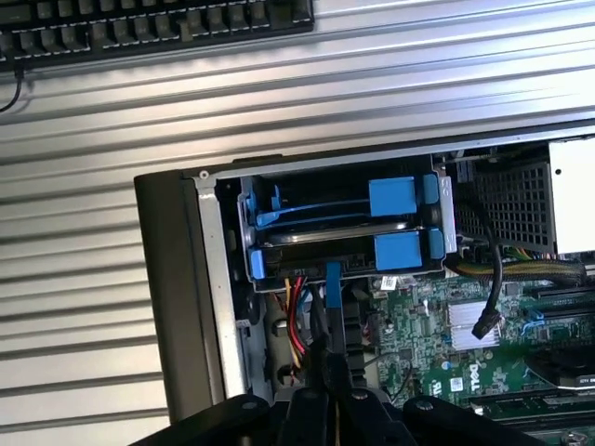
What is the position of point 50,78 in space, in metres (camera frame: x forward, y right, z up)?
(0.372, -0.253, 0.153)

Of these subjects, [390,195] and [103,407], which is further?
[103,407]

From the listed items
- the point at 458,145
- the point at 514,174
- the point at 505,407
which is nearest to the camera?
the point at 458,145

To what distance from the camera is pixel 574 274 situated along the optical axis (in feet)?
0.885

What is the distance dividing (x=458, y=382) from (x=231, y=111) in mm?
354

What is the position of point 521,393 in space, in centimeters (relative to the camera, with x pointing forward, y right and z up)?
(35.6, 22.1, -16.4)

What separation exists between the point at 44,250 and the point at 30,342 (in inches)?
4.02

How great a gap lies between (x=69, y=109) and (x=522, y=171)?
41.3cm

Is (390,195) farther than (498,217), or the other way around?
(498,217)

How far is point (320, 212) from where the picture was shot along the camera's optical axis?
24.4cm

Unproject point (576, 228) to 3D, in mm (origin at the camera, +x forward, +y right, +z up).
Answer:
(202, 156, 0)

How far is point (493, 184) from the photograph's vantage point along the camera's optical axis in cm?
26.1

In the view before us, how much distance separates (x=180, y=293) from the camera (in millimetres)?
204

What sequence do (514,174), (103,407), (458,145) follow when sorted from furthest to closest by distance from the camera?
(103,407)
(514,174)
(458,145)

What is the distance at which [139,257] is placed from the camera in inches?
15.09

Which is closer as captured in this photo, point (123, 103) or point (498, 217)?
point (498, 217)

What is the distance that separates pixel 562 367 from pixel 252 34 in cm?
40.4

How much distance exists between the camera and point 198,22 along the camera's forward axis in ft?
1.094

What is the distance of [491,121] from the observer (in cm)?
36.8

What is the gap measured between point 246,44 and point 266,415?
360mm

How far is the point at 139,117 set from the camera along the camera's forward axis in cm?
37.4

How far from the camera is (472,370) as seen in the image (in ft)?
1.173

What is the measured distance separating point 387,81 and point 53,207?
370 mm
